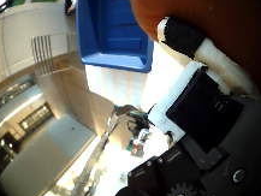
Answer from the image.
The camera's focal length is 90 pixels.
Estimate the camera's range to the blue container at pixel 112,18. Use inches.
9
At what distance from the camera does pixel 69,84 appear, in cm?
221
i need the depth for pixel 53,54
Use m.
0.92
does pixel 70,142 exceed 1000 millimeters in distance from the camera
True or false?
True
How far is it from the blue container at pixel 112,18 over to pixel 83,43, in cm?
13
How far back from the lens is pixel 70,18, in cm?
87
